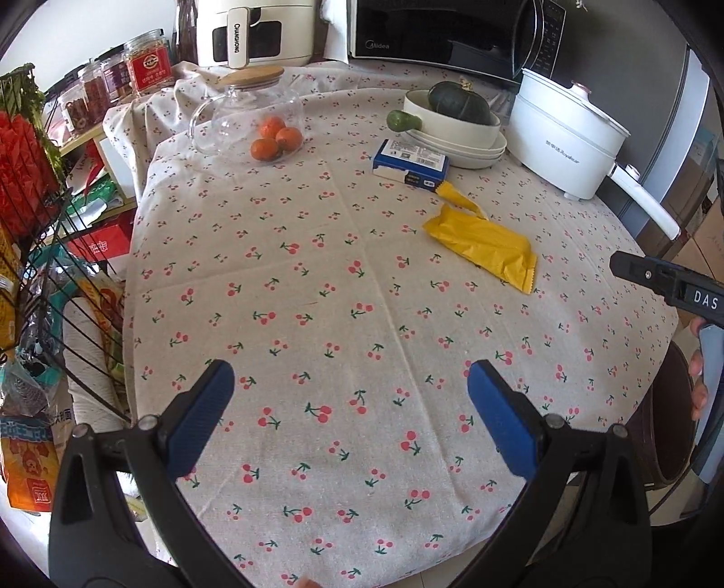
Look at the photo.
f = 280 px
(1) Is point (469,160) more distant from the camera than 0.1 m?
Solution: Yes
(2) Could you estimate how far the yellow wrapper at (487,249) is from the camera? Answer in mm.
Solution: I'd estimate 239 mm.
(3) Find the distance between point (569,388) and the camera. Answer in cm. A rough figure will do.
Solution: It's roughly 17 cm from the lens.
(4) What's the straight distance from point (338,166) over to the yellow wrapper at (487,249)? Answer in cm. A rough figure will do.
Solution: ~20 cm
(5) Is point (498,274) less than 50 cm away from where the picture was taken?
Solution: Yes
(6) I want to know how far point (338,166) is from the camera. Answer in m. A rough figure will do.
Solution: Depth: 0.33 m.
